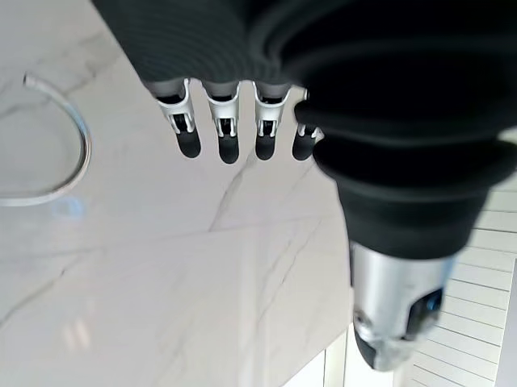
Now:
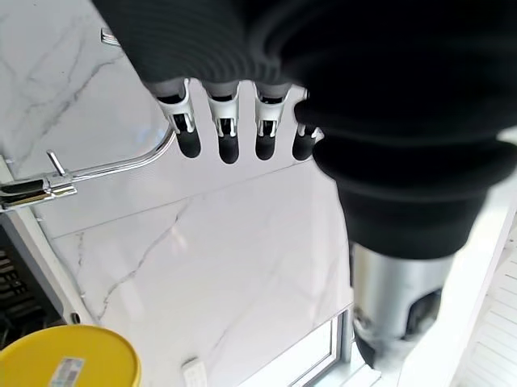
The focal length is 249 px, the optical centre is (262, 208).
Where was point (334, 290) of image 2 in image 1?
[251, 376]
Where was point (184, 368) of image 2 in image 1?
out of view
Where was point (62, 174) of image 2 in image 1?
out of view
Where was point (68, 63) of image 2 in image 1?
out of view
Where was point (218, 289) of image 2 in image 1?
[100, 370]
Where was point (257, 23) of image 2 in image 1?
on the gripper
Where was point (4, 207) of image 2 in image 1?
out of view
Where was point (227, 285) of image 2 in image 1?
[114, 365]
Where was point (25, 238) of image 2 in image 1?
out of view
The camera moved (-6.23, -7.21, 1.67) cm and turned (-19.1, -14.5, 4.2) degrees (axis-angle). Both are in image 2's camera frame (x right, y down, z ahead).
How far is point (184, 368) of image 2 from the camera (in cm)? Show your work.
Same point in image 1: out of view, so can't triangulate
Depth by eye: about 83.7 cm
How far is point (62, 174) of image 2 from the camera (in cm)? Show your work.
Same point in image 1: out of view, so can't triangulate
Depth by eye: about 40.1 cm
